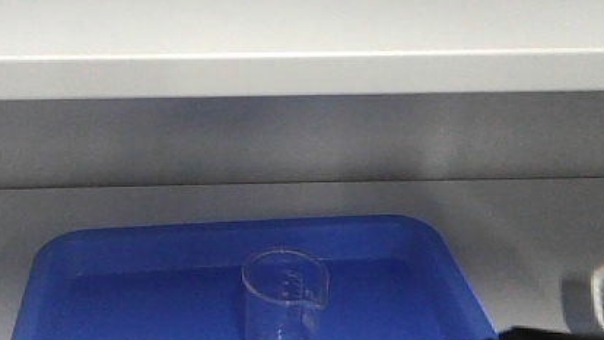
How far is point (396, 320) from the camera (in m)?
0.55
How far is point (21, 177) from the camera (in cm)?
72.8
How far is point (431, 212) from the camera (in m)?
0.69
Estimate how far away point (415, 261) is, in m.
0.60
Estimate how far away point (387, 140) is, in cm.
72.9
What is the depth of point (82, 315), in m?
0.55
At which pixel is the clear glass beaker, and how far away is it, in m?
(280, 331), 0.526 m
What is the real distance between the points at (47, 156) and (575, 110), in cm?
53.5
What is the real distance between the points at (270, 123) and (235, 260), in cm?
16.6
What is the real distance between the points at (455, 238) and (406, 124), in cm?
12.7
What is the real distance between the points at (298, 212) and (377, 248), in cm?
10.0
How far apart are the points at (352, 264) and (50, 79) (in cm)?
38.3
